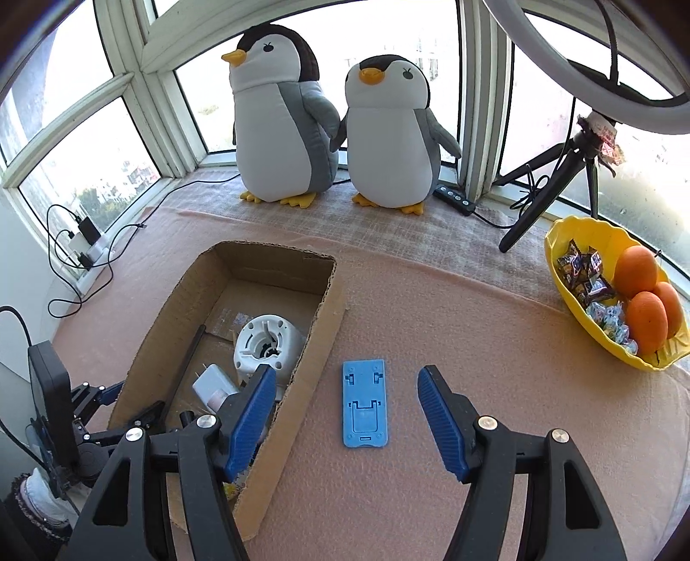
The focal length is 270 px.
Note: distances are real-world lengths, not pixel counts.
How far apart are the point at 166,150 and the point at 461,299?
77.2 centimetres

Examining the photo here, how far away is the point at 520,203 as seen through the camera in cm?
28.9

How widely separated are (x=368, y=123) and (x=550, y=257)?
253mm

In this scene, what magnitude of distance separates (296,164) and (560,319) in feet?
1.311

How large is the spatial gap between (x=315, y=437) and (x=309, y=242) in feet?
0.773

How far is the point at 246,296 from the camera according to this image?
0.978 feet

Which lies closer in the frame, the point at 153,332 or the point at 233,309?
the point at 153,332

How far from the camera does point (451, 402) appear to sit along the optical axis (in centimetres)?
8.4

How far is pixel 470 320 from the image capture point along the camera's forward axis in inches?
9.75

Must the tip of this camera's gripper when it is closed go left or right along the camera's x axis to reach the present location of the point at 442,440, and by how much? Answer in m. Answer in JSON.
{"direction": "right", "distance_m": 0.032}

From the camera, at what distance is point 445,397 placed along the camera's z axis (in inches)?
3.42

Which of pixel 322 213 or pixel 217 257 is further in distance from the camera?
pixel 322 213

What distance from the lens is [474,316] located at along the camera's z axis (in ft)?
0.818

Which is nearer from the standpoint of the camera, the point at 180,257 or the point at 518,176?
the point at 518,176

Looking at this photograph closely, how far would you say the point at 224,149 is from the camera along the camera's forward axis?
57.2 centimetres

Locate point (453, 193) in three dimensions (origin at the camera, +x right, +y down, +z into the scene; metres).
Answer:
(0.159, -0.159, 0.351)

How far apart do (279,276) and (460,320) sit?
0.646ft

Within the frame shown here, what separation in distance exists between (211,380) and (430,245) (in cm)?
28.7

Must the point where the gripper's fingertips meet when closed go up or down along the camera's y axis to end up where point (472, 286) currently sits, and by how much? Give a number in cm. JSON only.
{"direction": "up", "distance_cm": 5.1}

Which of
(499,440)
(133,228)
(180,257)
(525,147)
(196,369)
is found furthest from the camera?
(133,228)

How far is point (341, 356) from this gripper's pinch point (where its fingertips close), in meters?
0.120

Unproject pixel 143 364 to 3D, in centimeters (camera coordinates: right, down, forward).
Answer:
(-20.9, 6.6, 21.1)

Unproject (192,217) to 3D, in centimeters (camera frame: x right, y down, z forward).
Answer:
(-30.0, -16.2, 44.2)

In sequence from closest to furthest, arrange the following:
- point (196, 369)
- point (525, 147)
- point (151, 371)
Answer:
1. point (151, 371)
2. point (196, 369)
3. point (525, 147)

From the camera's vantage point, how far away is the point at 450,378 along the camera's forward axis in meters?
0.219

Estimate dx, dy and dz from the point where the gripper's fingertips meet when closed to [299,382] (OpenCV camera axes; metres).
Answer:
(-0.035, 0.023, 0.056)

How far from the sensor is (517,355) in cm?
21.8
